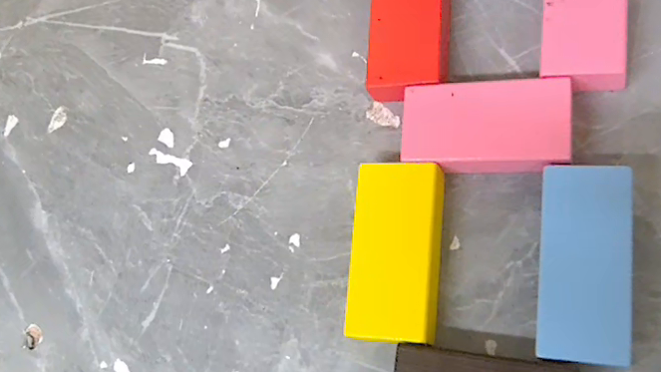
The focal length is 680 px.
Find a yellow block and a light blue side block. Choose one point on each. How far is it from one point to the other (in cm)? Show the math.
Yellow block: at (400, 188), depth ~ 24.3 cm
Light blue side block: at (586, 192), depth ~ 22.1 cm
Gap in the image plane ~ 5.9 cm
Depth gap = 24.3 - 22.1 = 2.2 cm
Distance = sqrt(gap in the image plane**2 + depth gap**2) = sqrt(5.9**2 + 2.2**2) = 6.3 cm
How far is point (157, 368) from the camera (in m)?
0.273
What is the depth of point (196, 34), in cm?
31.2
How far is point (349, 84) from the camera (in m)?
0.278
